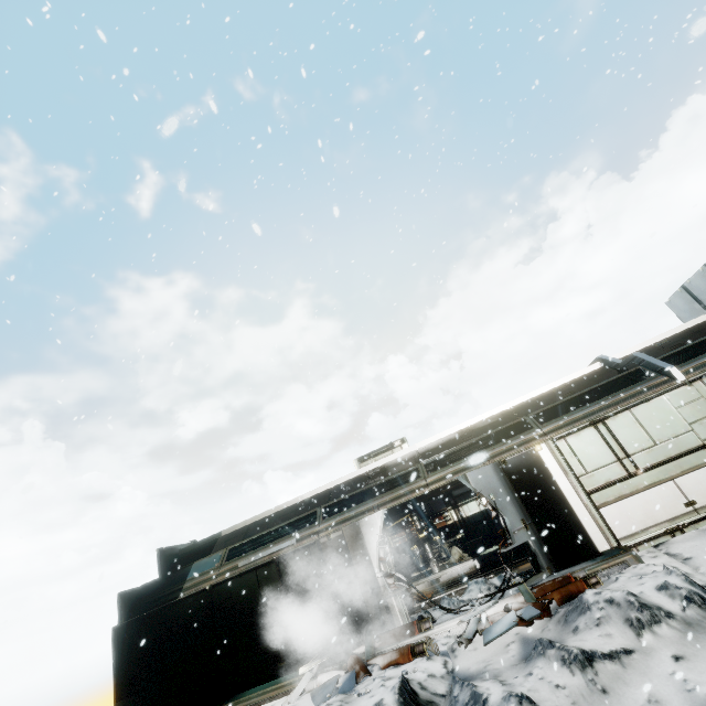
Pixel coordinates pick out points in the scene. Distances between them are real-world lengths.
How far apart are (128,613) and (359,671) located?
855 cm

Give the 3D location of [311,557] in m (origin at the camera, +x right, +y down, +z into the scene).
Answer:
(-1.18, 5.84, 10.07)

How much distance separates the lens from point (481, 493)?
8.86 metres

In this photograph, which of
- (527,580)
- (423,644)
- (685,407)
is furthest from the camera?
(685,407)

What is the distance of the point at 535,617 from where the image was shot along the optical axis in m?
6.59

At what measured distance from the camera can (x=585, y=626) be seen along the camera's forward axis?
5.59 m

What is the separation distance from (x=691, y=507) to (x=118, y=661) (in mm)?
16027

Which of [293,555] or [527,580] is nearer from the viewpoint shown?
[527,580]

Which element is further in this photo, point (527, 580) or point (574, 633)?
point (527, 580)

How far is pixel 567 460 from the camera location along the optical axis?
9.13 meters

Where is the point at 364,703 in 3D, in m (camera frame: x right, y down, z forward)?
(0.19, 5.76, 5.81)

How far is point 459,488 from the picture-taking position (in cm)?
1717

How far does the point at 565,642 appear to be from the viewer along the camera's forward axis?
5602 millimetres

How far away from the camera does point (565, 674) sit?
4930 millimetres

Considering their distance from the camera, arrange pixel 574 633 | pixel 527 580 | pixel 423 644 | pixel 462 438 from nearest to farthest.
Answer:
pixel 574 633 < pixel 423 644 < pixel 527 580 < pixel 462 438

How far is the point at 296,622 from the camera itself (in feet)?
31.4

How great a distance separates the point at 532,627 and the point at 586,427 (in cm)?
491

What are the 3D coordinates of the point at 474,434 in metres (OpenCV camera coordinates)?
(4.22, 2.80, 12.21)

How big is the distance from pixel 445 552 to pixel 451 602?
22.1 ft

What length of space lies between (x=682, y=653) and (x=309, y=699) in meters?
7.11

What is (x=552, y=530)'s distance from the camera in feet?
29.0

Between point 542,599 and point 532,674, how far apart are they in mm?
2370

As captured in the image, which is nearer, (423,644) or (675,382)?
(423,644)
